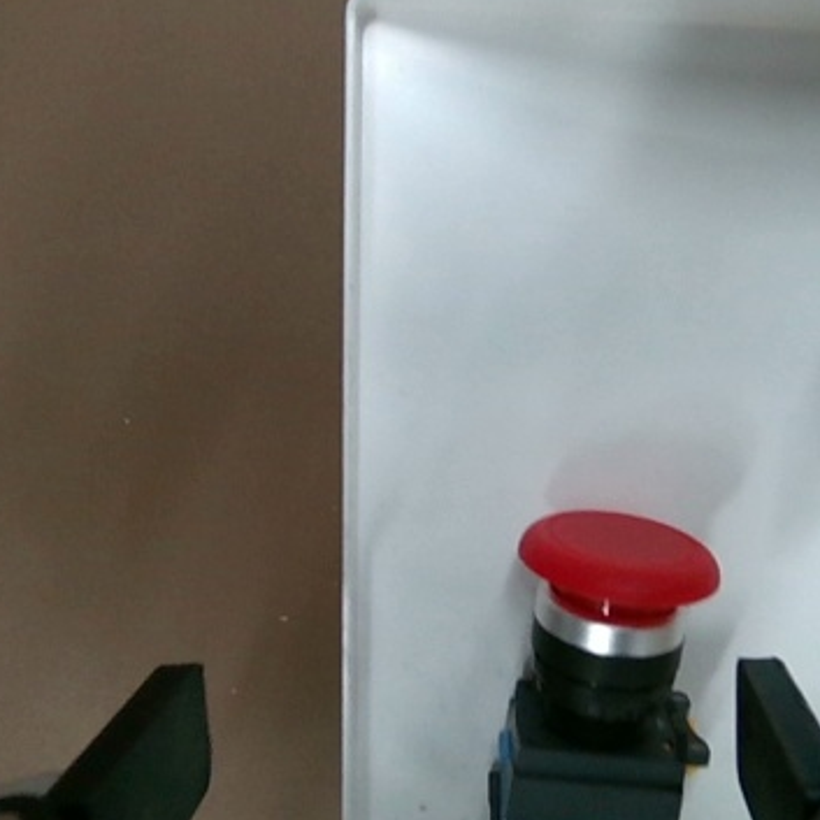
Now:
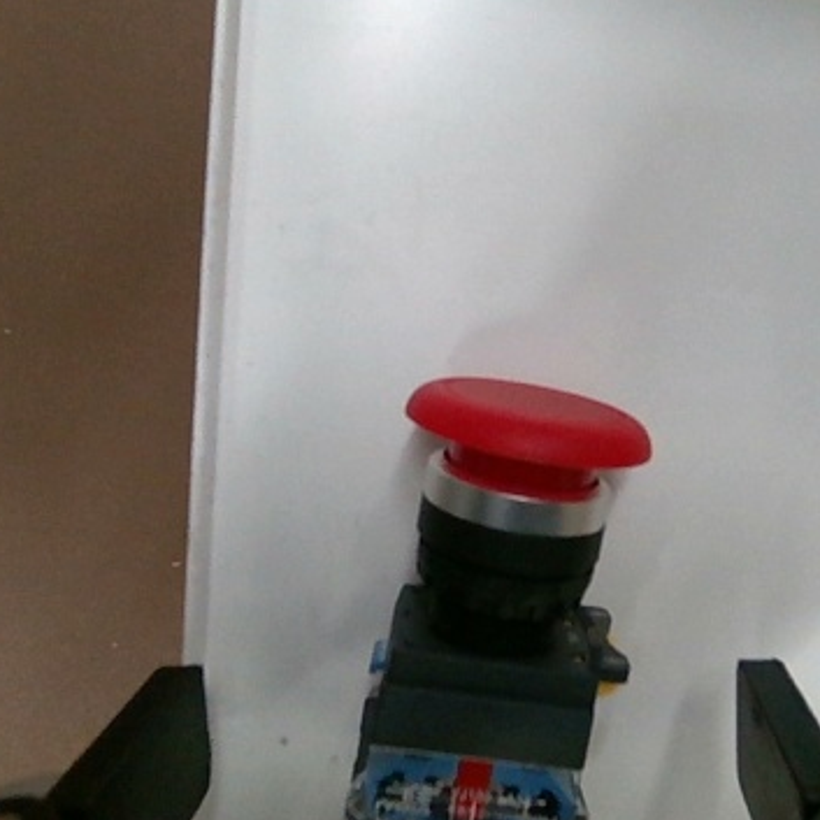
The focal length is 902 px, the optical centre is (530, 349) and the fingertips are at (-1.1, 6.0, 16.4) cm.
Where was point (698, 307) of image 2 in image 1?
[749, 436]
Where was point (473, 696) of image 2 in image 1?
[583, 783]
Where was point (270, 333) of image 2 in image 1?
[399, 484]
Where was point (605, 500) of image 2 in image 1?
[682, 617]
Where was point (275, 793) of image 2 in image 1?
out of view
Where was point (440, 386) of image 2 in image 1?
[543, 530]
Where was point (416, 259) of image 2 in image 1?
[511, 410]
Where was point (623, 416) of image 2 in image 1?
[693, 546]
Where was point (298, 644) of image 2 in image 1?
[434, 733]
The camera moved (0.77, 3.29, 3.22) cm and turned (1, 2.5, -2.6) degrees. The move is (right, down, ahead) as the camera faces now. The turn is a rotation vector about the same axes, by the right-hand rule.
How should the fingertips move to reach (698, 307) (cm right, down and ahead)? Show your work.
In image 1: (749, 436)
Lens distortion: small
Without the rotation = (749, 436) rotated by (-1, -2.5, 2.6) degrees = (704, 460)
Disparity in y = 460 - 307 = 153 px
Pixels from centre = 460 - 349 = 111 px
Depth = (focal length * move down - pixels from centre * move ahead) / disparity = (902 * 3.29 - 111 * 3.22) / 153 = (2967.58 - 357.42) / 153 = 2610.16 / 153 = 17.1 cm
Right of the camera = (x - centre x) * depth / focal length = (698 - 530) * 17.1 / 902 = 3.2 cm
Down from the camera = (y - centre y) * depth / focal length = (307 - 349) * 17.1 / 902 = -0.8 cm
Offset = (right, down, depth) - fingertips = (3.2, -0.8, 17.1) - (-1.1, 6.0, 16.4) = (4.3, -6.8, 0.7) cm
If I closed now, would that point be between the fingertips? no
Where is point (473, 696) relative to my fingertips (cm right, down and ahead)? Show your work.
In image 1: (583, 783)
Lens distortion: small
Without the rotation = (583, 783) rotated by (-1, -2.5, 2.6) degrees = (524, 803)
Disparity in y = 803 - 696 = 107 px
Pixels from centre = 803 - 349 = 454 px
Depth = (focal length * move down - pixels from centre * move ahead) / disparity = (902 * 3.29 - 454 * 3.22) / 107 = (2967.58 - 1461.88) / 107 = 1505.7 / 107 = 14.1 cm
Right of the camera = (x - centre x) * depth / focal length = (473 - 530) * 14.1 / 902 = -0.9 cm
Down from the camera = (y - centre y) * depth / focal length = (696 - 349) * 14.1 / 902 = 5.4 cm
Offset = (right, down, depth) - fingertips = (-0.9, 5.4, 14.1) - (-1.1, 6.0, 16.4) = (0.2, -0.6, -2.3) cm
If I closed now, would that point be between the fingertips? yes
